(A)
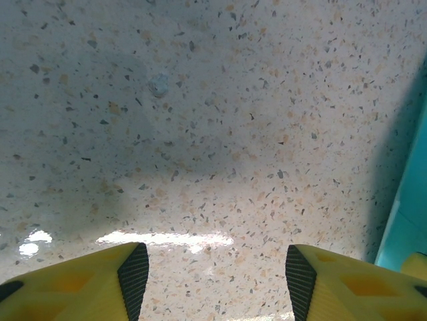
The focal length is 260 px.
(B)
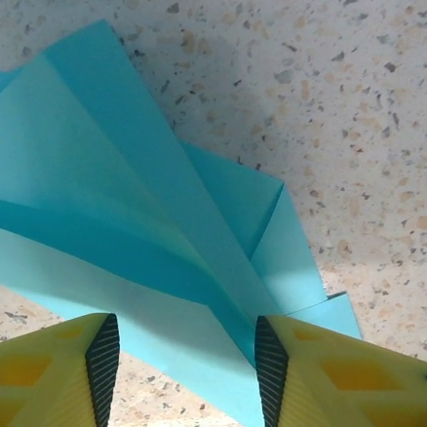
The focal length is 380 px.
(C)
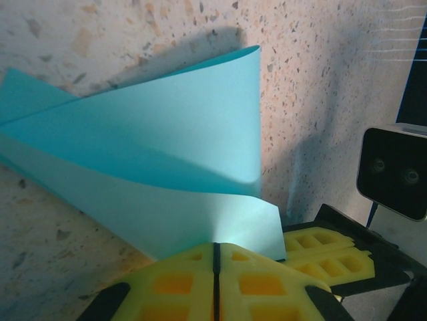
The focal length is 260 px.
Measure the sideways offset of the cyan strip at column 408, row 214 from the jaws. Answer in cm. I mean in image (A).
right by 10.8 centimeters
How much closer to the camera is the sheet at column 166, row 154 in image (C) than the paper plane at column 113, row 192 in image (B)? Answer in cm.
2.9 centimeters
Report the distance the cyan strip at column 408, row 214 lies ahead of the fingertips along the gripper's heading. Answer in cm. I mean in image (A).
5.0 centimeters
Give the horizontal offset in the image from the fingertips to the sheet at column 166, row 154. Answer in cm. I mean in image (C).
left by 1.5 centimeters
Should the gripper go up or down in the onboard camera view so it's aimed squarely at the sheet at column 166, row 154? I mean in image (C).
up
